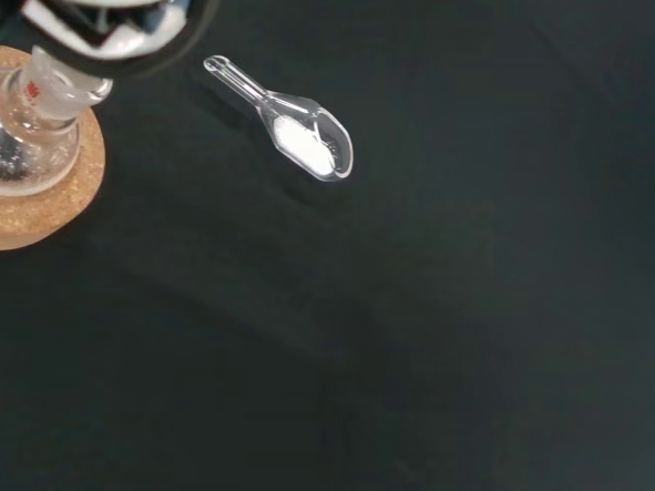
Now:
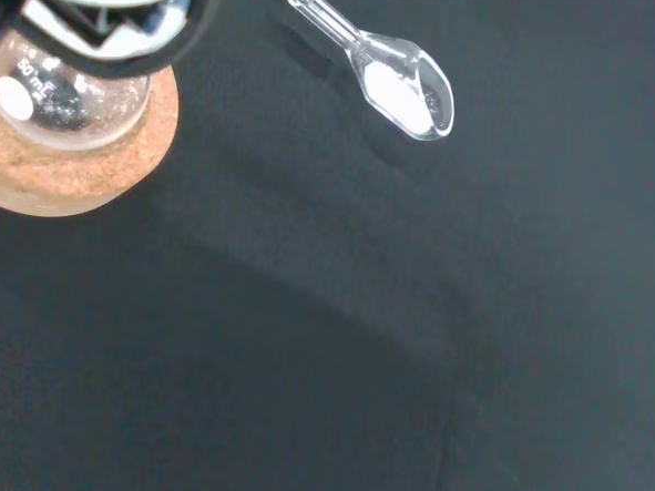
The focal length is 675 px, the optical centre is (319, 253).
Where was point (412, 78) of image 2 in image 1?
[313, 130]
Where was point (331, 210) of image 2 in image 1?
[244, 240]
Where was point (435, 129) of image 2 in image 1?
[335, 172]
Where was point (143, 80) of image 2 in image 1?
[73, 139]
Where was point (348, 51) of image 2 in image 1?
[258, 107]
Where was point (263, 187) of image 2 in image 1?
[182, 222]
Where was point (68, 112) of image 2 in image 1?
[11, 165]
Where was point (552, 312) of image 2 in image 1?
[445, 326]
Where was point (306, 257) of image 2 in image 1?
[220, 281]
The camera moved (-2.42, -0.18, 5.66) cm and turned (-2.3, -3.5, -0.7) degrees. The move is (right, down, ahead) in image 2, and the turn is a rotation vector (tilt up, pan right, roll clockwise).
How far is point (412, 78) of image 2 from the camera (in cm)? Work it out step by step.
Match in image 1: (313, 130)
Lens distortion: small
Without the rotation = (313, 130) rotated by (2.3, 3.5, 0.7) degrees = (356, 102)
Disparity in x = 356 - 412 = -56 px
Pixels from centre = 356 - 319 = 37 px
Depth = (focal length · move right - pixels from centre · move ahead) / disparity = (675 · (-2.42) - 37 · 5.66) / (-56) = (-1633.5 - 209.42) / (-56) = -1842.92 / (-56) = 32.9 cm
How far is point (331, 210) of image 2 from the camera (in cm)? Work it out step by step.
Match in image 1: (244, 240)
Lens distortion: small
Without the rotation = (244, 240) rotated by (2.3, 3.5, 0.7) degrees = (286, 212)
Disparity in x = 286 - 331 = -45 px
Pixels from centre = 286 - 319 = -33 px
Depth = (focal length · move right - pixels from centre · move ahead) / disparity = (675 · (-2.42) - (-33) · 5.66) / (-45) = (-1633.5 - (-186.78)) / (-45) = -1446.72 / (-45) = 32.1 cm
